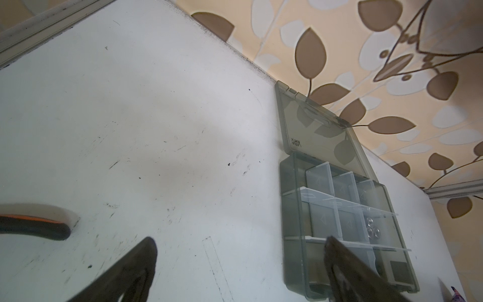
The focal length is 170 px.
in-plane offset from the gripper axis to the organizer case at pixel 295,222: right 8.3 cm, down 11.9 cm
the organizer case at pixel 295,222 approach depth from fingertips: 12.1 cm
